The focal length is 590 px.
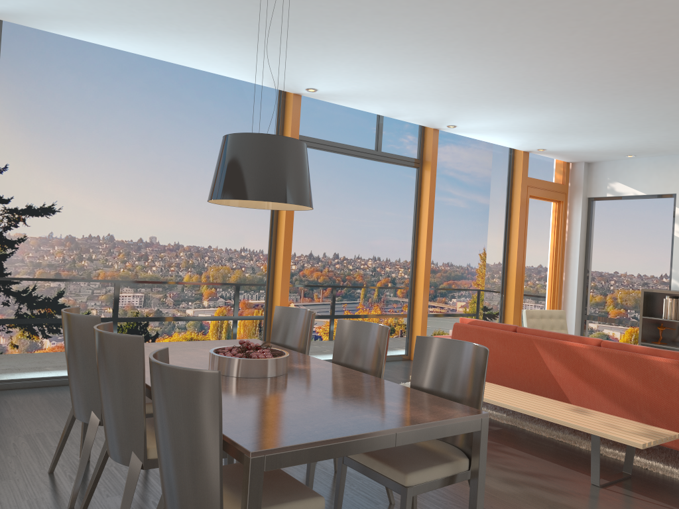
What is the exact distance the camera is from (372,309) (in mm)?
7638

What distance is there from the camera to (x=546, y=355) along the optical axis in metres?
4.71

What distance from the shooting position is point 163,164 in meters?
5.96

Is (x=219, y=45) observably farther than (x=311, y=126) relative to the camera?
No

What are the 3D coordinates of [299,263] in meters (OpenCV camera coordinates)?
(-0.47, 0.17, 6.95)

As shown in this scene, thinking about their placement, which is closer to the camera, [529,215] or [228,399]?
[228,399]

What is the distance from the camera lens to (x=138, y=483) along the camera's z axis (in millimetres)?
3325

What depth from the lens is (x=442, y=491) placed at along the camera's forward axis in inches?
137

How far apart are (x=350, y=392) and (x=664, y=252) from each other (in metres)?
7.68

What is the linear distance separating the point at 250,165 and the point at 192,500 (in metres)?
1.59

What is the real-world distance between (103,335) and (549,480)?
290 cm

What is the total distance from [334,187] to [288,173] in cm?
427

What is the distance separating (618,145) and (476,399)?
6731mm

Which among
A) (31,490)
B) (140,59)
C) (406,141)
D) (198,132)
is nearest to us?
(31,490)

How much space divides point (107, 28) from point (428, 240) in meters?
4.66

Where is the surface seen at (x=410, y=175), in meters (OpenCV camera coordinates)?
(0.96, -0.99, 7.96)

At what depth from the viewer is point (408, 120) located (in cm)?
754

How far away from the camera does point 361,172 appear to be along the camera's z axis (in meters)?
7.46

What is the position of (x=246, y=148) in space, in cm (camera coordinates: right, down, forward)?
(-47, -50, 294)

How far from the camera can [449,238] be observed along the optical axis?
844cm

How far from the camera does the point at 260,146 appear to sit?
2.94 m

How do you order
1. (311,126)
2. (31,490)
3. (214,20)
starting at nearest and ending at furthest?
(31,490), (214,20), (311,126)

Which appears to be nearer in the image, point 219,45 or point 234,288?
point 219,45
